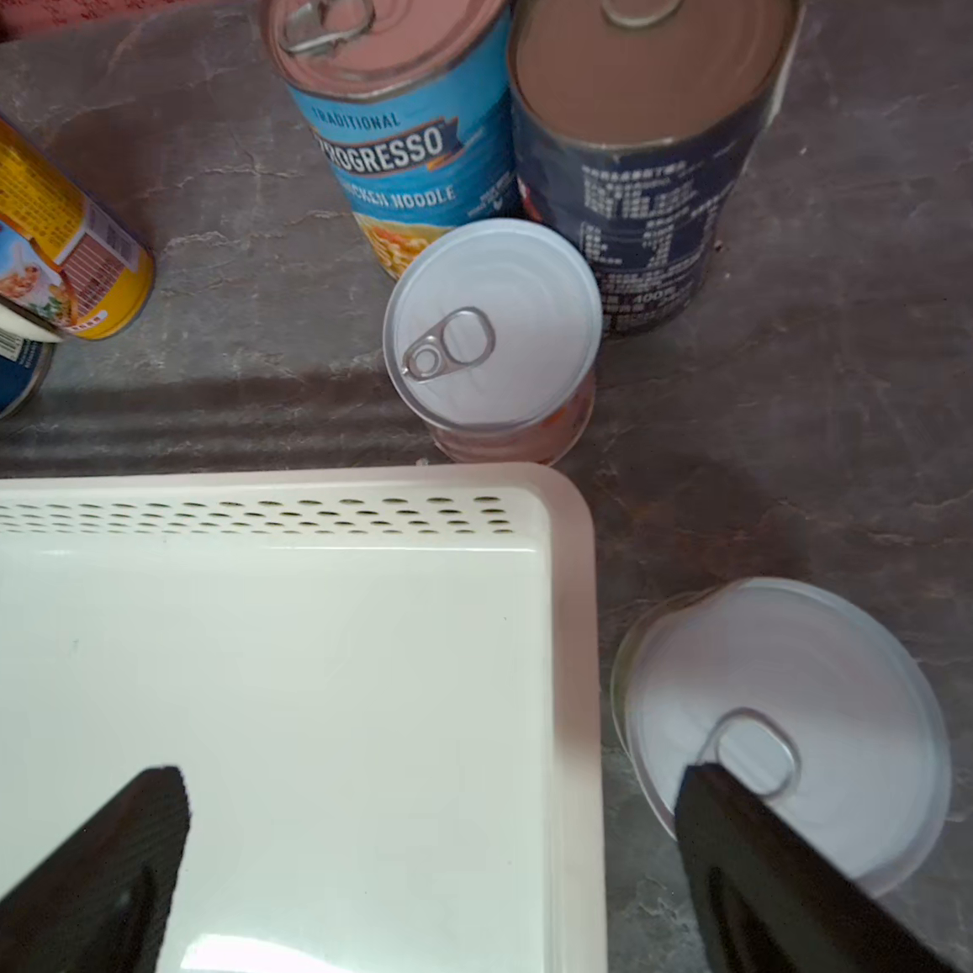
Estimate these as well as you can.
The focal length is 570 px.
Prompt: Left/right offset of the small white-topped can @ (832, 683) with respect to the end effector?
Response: Looks like 10.6 centimeters to the right.

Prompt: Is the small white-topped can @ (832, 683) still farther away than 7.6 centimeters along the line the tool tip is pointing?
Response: no

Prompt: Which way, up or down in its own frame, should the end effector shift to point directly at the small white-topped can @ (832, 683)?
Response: It's down in the gripper's frame.

